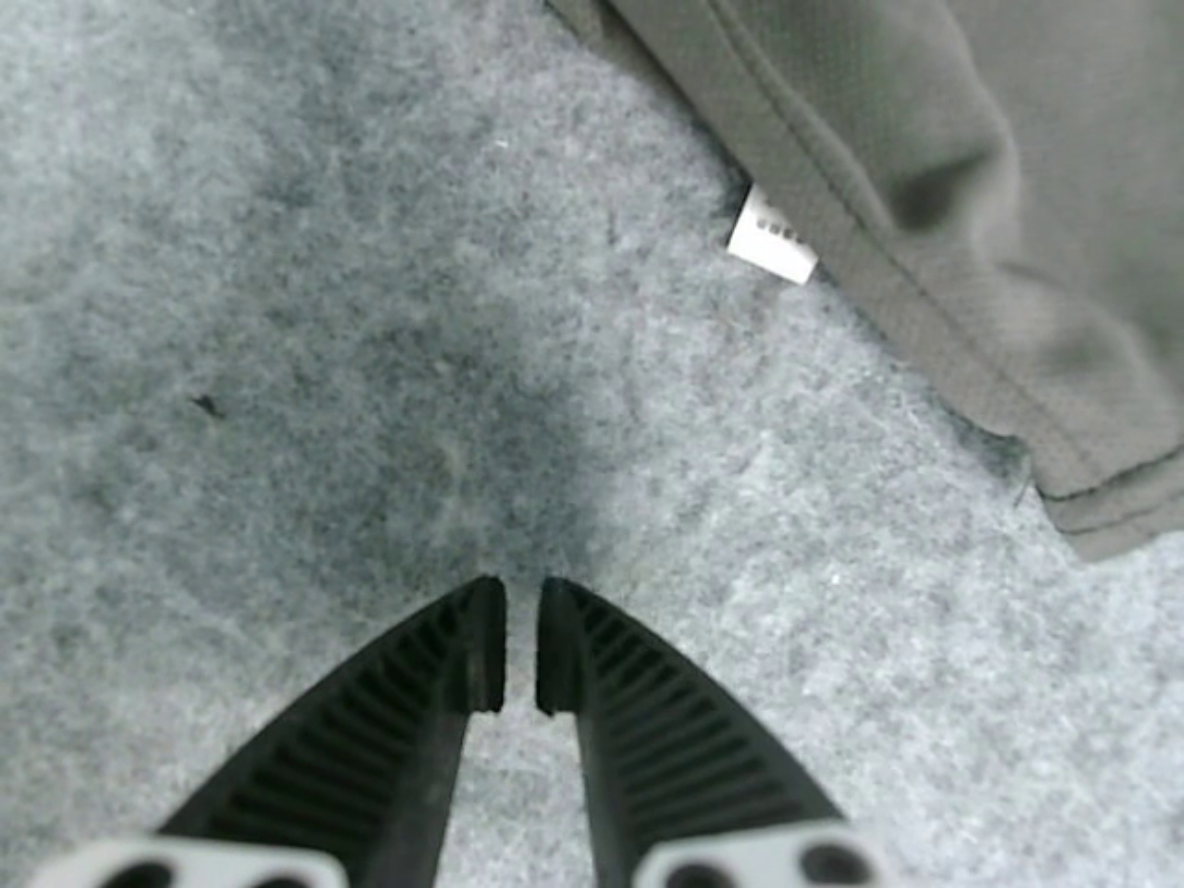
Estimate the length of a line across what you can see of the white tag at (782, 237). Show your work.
Physical size: about 1.4 cm
Edge pixels: (737, 217), (815, 253)
Size in the image = sqrt((815 - 737)^2 + (253 - 217)^2) = 86 px
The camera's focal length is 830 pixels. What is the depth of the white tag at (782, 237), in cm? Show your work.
Depth = focal length * physical size / size in the image = 830 * 1.4 / 86 = 13.5 cm
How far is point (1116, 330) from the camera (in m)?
0.140
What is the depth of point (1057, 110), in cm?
14.3
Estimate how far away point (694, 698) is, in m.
0.095
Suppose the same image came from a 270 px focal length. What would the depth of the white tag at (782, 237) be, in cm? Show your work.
Depth = focal length * physical size / size in the image = 270 * 1.4 / 86 = 4.4 cm
